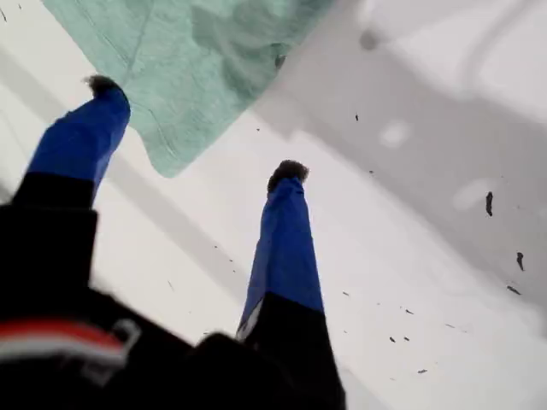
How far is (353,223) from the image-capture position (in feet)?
0.721

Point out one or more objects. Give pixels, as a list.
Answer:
- tshirt (197, 51)

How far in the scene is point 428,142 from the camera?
17.9 centimetres

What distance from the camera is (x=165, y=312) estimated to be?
36.0cm

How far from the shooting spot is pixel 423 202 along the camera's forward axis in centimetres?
19.6

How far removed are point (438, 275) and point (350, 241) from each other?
4.6cm

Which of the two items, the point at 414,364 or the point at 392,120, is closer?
the point at 392,120

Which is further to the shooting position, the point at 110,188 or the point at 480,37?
the point at 110,188

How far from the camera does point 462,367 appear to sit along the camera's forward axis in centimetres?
23.7

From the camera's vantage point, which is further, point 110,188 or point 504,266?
point 110,188

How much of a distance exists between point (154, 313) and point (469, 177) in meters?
0.288

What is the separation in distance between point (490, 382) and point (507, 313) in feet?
0.172

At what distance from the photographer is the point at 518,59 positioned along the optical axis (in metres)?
0.147

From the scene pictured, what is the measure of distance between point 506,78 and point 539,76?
10 mm

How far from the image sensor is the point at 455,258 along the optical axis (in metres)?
0.204

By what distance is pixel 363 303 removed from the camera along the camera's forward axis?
0.811 ft

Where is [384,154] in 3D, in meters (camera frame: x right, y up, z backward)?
(0.051, 0.023, -0.191)

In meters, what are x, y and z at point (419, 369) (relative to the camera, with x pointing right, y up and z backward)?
(0.089, -0.099, -0.253)
